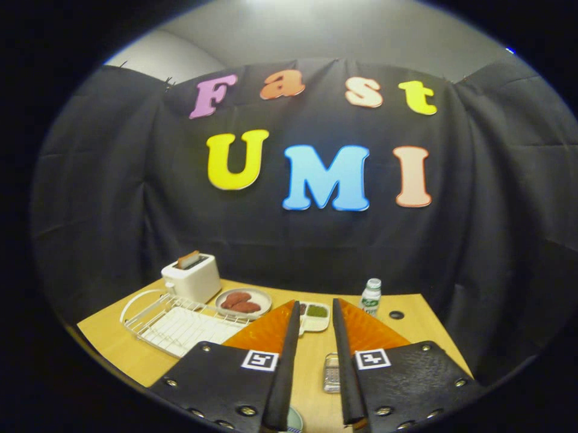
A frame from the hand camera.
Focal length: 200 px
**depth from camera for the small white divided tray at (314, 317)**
539 mm.

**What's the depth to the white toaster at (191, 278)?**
553 mm.

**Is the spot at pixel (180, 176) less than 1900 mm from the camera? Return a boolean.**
True

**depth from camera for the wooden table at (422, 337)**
361 mm.

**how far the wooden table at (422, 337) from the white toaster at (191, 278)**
737 mm.

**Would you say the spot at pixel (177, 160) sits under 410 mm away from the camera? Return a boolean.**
False

